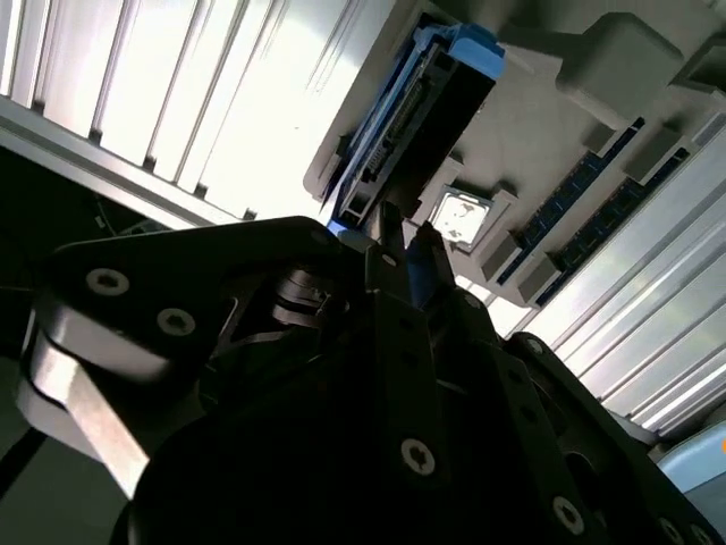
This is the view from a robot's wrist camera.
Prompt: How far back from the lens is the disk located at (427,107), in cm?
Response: ~14.7 cm.

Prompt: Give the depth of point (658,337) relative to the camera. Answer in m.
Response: ~0.380 m.

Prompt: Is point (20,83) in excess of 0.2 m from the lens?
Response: Yes.

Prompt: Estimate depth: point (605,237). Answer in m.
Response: ~0.299 m.

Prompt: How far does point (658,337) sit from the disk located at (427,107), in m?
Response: ~0.348 m.

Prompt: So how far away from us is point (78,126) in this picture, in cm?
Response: ~30.9 cm.

